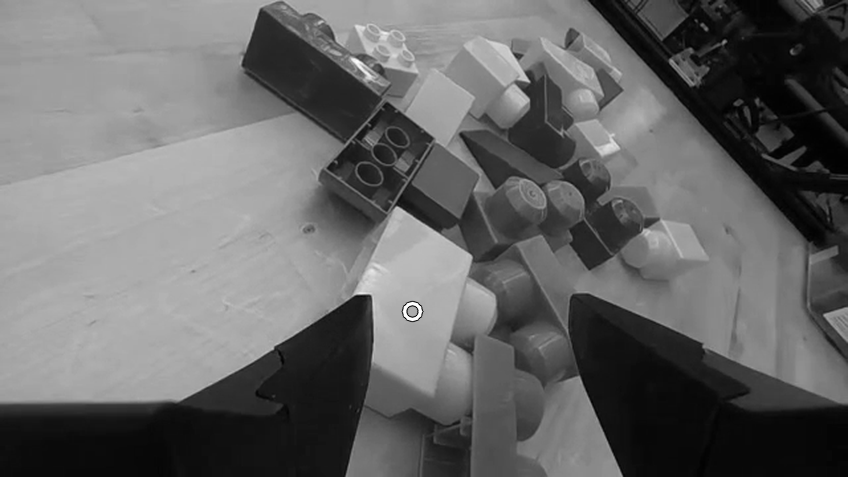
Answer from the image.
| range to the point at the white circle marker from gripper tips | 4.1 centimetres |
